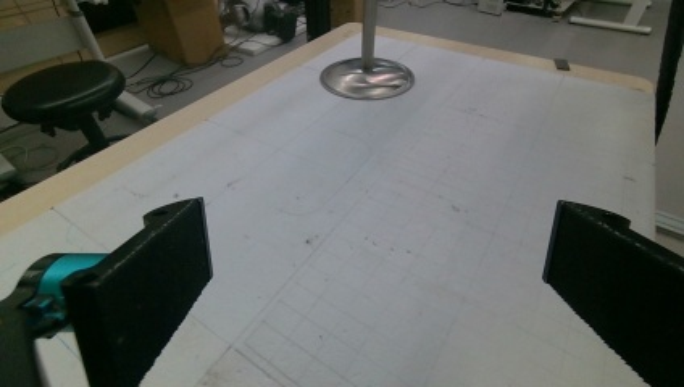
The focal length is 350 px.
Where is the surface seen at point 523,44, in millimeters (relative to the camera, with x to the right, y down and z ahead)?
(1159, -955, 2223)

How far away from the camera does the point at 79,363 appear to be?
24.1 cm

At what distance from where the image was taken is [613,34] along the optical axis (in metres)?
2.328

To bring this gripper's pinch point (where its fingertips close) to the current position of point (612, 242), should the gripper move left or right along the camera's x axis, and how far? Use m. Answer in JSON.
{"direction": "right", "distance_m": 0.042}

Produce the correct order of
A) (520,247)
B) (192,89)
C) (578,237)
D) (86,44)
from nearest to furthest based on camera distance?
(578,237) < (520,247) < (86,44) < (192,89)

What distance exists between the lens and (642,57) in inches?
81.09

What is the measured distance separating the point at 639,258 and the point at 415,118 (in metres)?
0.424

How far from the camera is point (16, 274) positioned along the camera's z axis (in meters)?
0.295

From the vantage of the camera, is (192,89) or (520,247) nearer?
(520,247)

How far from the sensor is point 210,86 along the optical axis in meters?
1.881

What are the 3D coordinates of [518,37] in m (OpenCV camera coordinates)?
(1.168, -1.031, 2.302)

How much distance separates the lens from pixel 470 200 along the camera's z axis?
1.154 ft

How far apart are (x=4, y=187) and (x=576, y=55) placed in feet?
9.541

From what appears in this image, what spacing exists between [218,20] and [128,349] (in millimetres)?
2368

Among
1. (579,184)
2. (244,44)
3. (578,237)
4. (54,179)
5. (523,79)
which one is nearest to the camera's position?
(578,237)

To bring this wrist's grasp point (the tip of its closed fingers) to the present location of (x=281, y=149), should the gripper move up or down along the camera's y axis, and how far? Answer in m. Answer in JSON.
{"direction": "up", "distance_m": 0.061}

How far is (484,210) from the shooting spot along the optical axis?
1.121 ft

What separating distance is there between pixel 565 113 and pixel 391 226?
0.325m

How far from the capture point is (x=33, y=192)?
0.387 m

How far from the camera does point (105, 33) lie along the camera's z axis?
2090 millimetres

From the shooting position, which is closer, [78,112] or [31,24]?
[78,112]

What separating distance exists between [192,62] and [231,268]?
6.967 feet

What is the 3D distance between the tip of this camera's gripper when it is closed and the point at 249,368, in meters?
0.181

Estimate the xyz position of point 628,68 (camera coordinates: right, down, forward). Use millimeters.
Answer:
(1602, -701, 1944)

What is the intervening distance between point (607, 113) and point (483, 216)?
29.3 cm

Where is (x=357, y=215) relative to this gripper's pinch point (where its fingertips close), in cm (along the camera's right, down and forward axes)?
(0.5, 1.4, 22.6)

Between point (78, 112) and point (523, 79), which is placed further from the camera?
point (78, 112)
